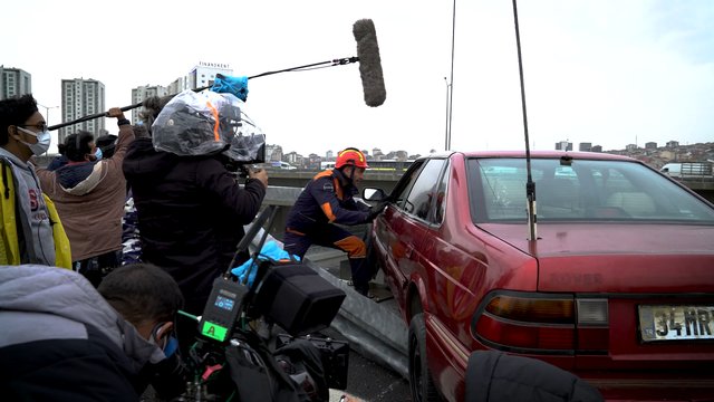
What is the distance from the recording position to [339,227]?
5602 millimetres

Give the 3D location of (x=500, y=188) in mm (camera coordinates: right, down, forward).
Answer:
(845, -76, 2977)

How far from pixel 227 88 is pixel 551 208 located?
207cm

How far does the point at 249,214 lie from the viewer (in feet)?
8.21

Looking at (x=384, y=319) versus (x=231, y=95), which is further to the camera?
(x=384, y=319)

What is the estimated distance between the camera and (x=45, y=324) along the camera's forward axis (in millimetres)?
1049

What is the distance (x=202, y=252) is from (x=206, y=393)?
1181 mm

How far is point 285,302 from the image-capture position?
153 centimetres

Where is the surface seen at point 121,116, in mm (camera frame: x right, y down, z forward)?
(-1918, -685, 4105)

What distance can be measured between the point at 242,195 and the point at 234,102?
2.10ft

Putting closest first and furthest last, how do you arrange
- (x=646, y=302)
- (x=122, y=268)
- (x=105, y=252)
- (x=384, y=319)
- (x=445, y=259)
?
(x=122, y=268) < (x=646, y=302) < (x=445, y=259) < (x=384, y=319) < (x=105, y=252)

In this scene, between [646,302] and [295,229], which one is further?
[295,229]

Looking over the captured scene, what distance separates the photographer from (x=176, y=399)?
1.44 meters

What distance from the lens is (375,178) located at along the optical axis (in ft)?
76.3

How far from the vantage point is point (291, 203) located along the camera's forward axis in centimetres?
563

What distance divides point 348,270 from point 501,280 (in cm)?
381

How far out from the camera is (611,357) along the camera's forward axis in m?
1.95

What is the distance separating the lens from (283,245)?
5441 millimetres

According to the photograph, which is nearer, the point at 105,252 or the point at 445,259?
the point at 445,259

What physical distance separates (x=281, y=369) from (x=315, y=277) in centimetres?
29

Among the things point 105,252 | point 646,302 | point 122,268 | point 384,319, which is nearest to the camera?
point 122,268

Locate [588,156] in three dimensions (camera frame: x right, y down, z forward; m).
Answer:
(1.55, -0.29, 3.38)

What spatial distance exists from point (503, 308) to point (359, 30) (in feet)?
13.4
